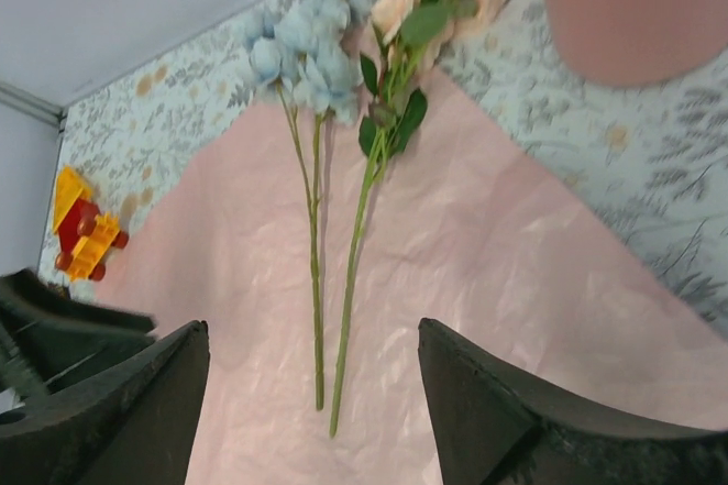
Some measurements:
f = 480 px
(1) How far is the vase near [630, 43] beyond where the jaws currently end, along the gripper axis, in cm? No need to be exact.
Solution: around 25cm
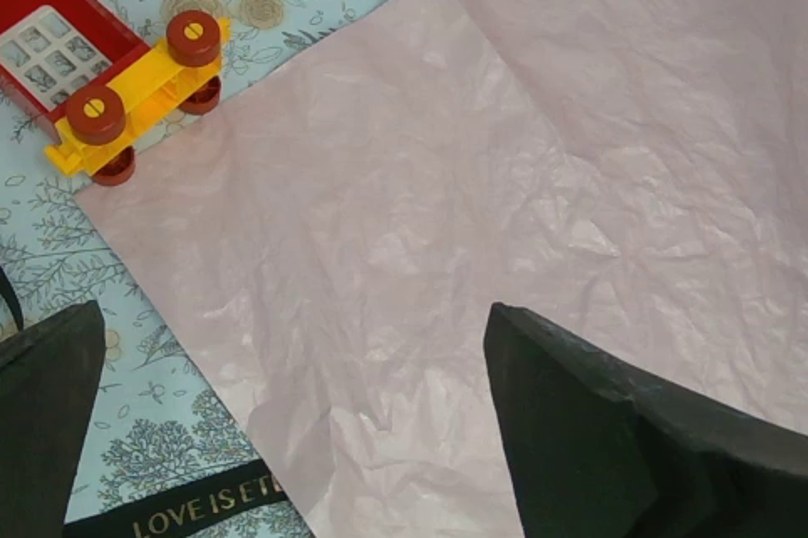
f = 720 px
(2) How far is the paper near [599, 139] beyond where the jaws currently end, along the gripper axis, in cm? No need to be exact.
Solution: around 26cm
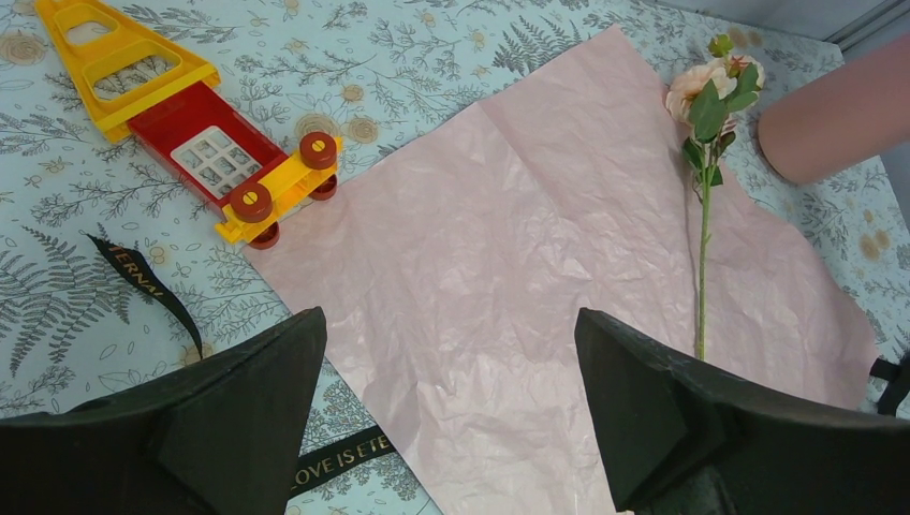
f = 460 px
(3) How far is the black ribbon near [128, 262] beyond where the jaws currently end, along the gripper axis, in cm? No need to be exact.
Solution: around 13cm
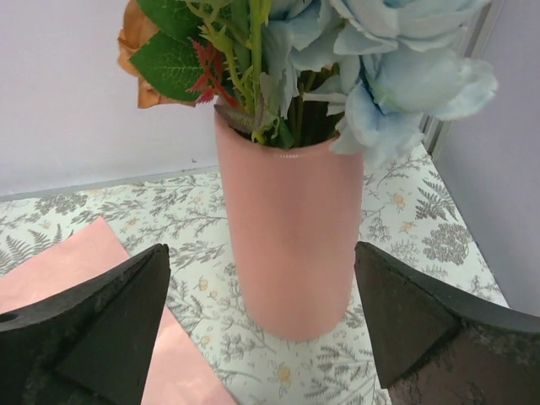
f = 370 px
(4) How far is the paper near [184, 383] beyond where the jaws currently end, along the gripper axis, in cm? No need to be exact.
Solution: around 2cm
